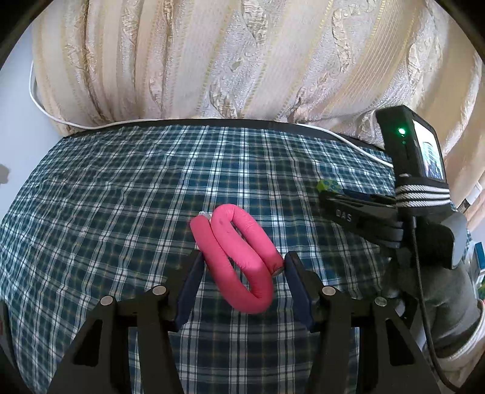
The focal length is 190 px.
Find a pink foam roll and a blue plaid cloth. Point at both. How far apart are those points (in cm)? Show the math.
Pink foam roll: at (239, 258), depth: about 11.1 cm
Blue plaid cloth: at (121, 197), depth: about 20.4 cm
Offset across the image: about 16.0 cm
Depth offset = 20.4 - 11.1 = 9.3 cm
Straight-line distance = sqrt(offset across the image^2 + depth offset^2) = sqrt(16.0^2 + 9.3^2) = 18.5 cm
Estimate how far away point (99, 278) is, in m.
0.133
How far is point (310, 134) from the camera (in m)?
0.360
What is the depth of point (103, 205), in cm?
19.2
